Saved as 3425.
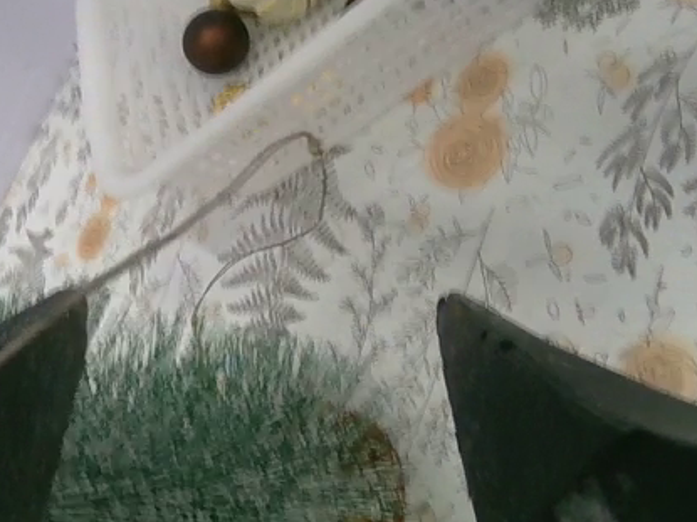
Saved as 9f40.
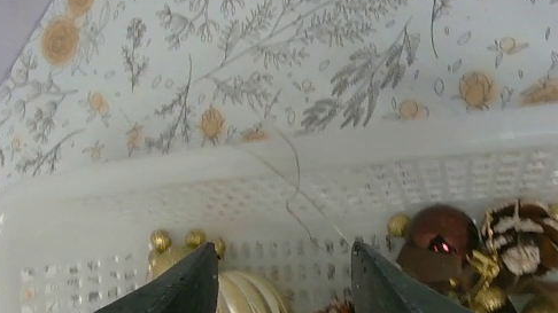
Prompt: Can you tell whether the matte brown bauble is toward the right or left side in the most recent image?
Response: right

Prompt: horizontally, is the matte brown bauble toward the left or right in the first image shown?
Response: left

